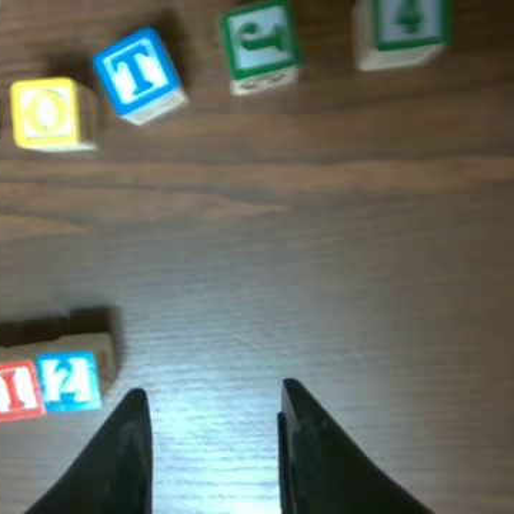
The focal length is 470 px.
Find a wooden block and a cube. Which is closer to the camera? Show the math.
Wooden block: at (53, 104), depth ≈ 21.1 cm
Cube: at (401, 27), depth ≈ 19.1 cm
Compare the depths: 19.1 < 21.1
Closer: cube
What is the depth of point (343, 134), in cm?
22.8
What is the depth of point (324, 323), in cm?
24.1
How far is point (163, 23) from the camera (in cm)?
23.1
